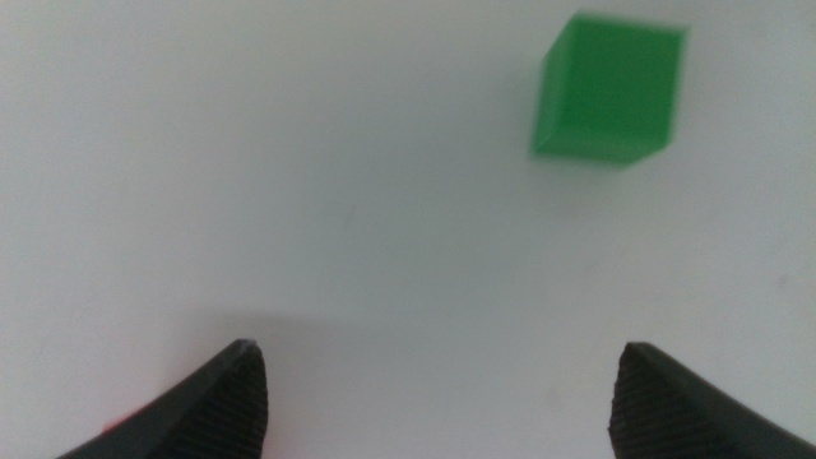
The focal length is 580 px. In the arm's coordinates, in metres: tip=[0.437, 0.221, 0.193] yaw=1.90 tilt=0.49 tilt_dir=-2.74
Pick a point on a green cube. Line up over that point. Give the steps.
Green cube: pixel (611, 89)
Where the gripper would land: (434, 336)
Error right in the picture ≈ 0.075 m
Error up in the picture ≈ 0.108 m
Picture right, in the arm's axes = (cos(yaw), sin(yaw)) = (cos(1.90), sin(1.90)) = (-0.323, 0.946)
Picture up, in the arm's axes = (-sin(yaw), cos(yaw)) = (-0.946, -0.323)
Move = error right × picture right + error up × picture up = 0.075 × (-0.323, 0.946) + 0.108 × (-0.946, -0.323) = (-0.126, 0.036) m
New position = tip + move = (0.437, 0.221) + (-0.126, 0.036) = (0.311, 0.257) m
Length of the move = √((-0.126)² + 0.036²) = 0.131 m
Lined up before moving (within 0.02 m)? 0.131 ≥ 0.02, so no
